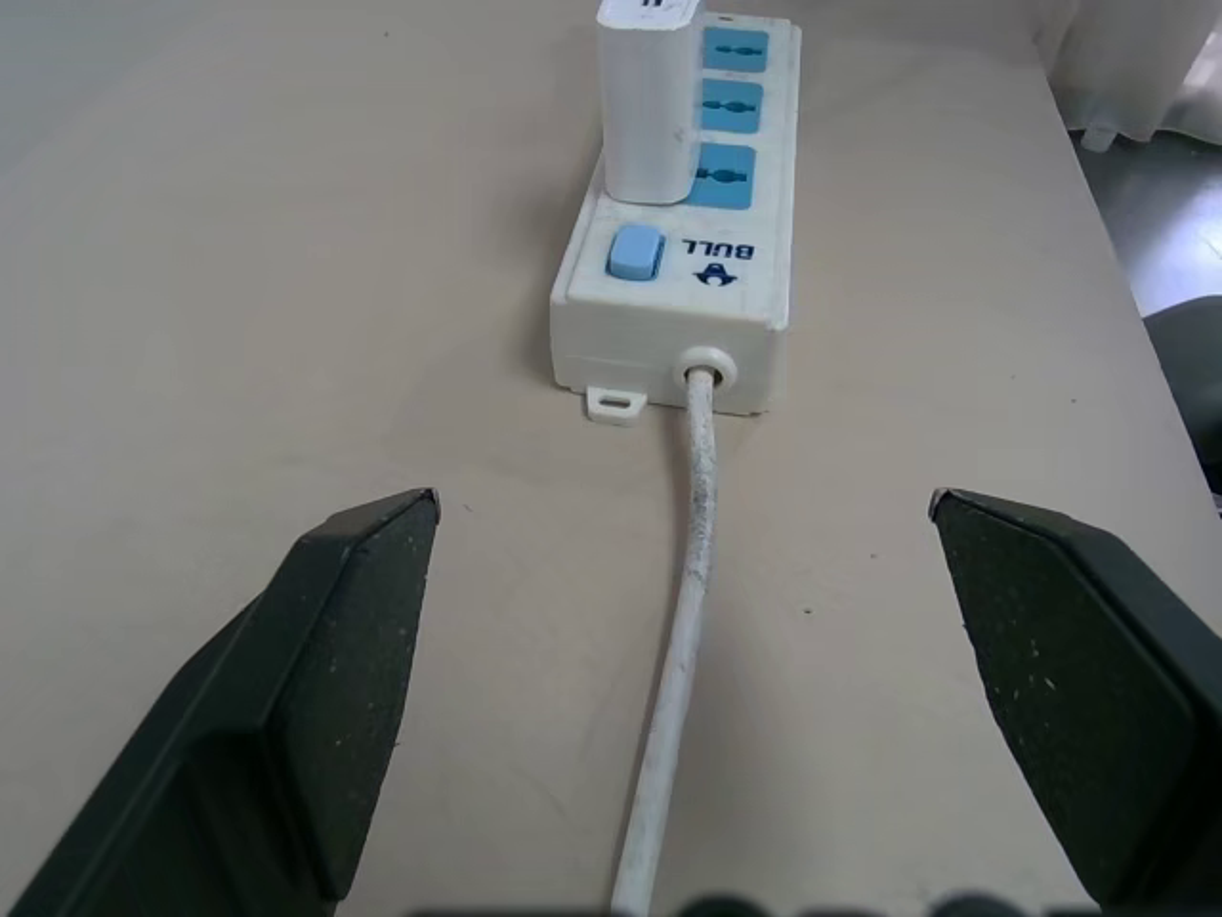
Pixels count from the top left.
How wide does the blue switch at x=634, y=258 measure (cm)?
1.2 cm
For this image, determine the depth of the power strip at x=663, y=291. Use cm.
17.9 cm
